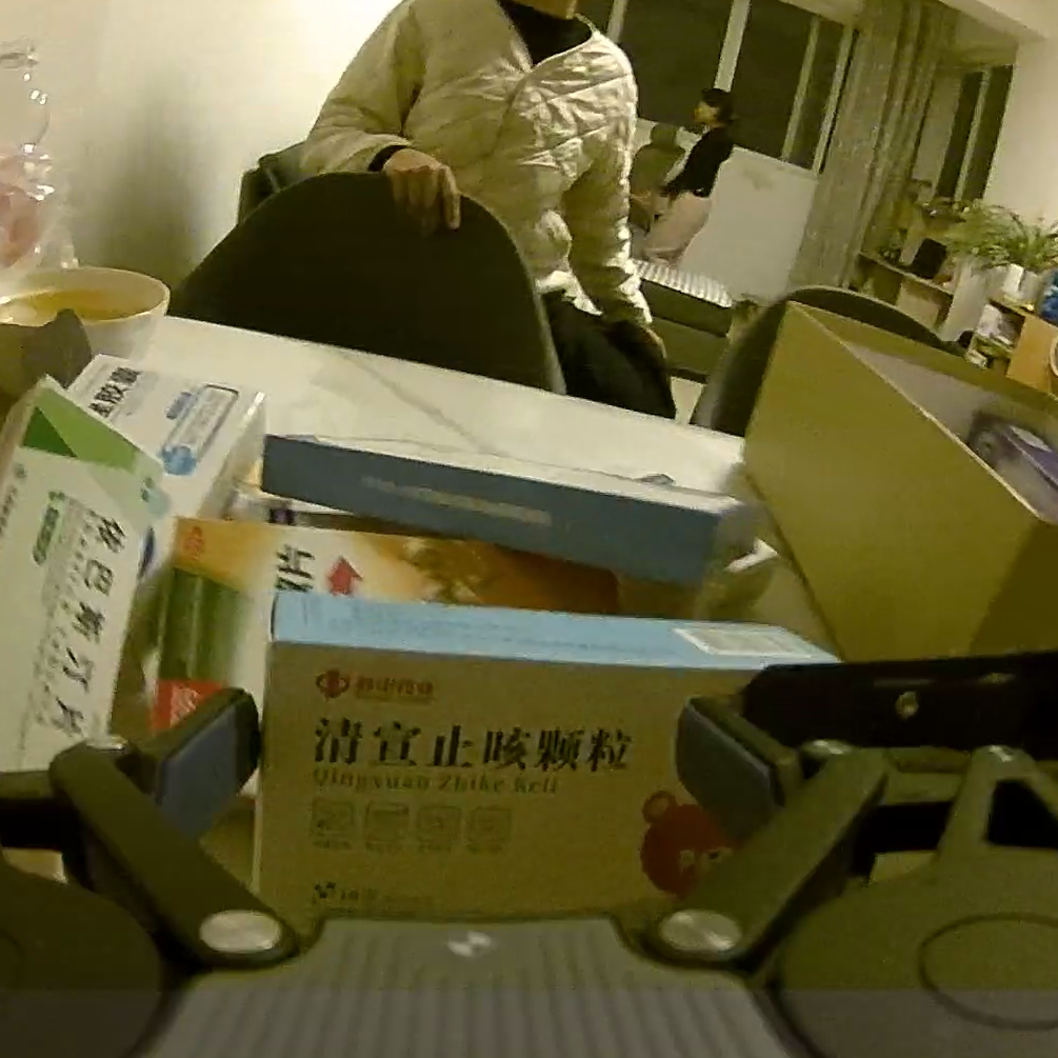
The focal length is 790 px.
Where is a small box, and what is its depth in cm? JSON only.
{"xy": [650, 527], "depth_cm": 23.6}
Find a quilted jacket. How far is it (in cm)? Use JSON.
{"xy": [538, 142], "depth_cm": 101.9}
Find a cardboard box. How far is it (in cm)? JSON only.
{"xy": [918, 556], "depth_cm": 27.4}
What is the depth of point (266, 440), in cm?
29.2
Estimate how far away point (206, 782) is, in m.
0.11
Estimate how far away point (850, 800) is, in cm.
7.9
